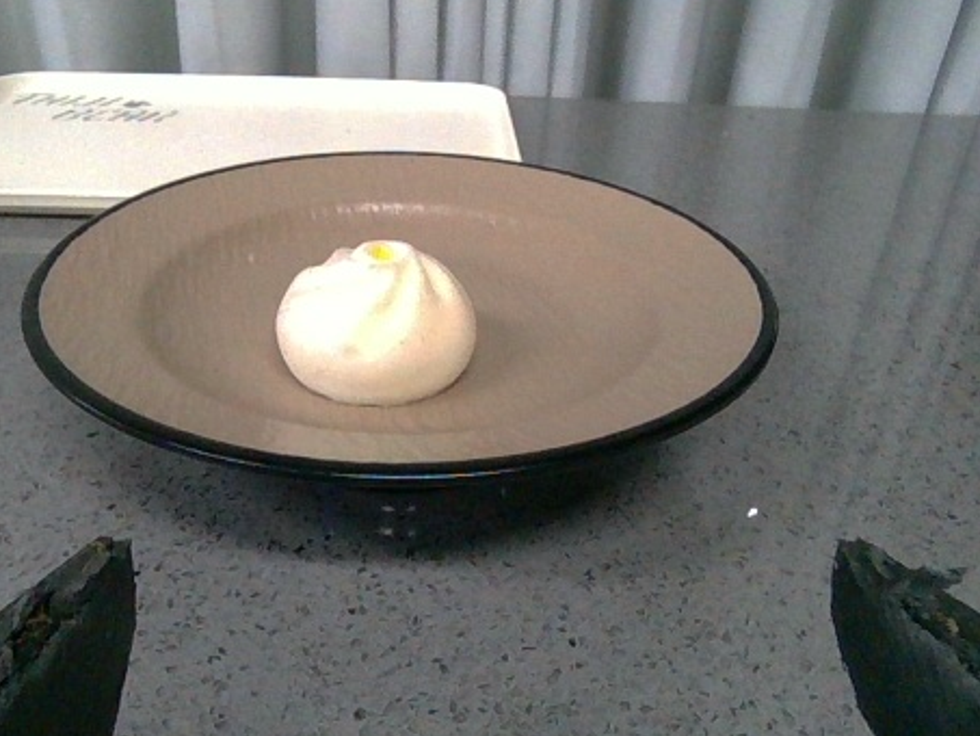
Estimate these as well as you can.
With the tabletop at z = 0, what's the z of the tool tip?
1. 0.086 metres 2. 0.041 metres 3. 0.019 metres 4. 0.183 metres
1. 0.086 metres
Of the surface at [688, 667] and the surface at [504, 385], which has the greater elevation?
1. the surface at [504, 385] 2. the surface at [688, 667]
1. the surface at [504, 385]
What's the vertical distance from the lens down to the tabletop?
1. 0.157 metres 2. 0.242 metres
1. 0.157 metres
